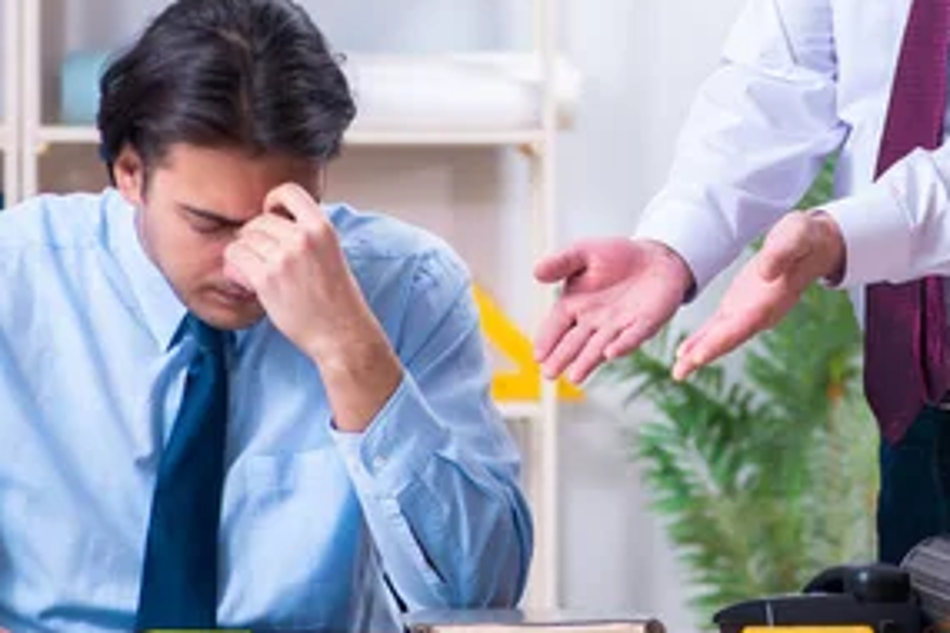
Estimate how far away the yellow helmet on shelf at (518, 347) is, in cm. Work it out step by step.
Edge pixels: (475, 286), (580, 399)
Actual size ≈ 21.3 cm
Apparent size = √((580 − 475)² + (399 − 286)²) = 154 px
Focal length ≈ 4500 px
Depth = focal length × actual size ÷ apparent size = 4500 × 21.3 ÷ 154 = 622.4 cm
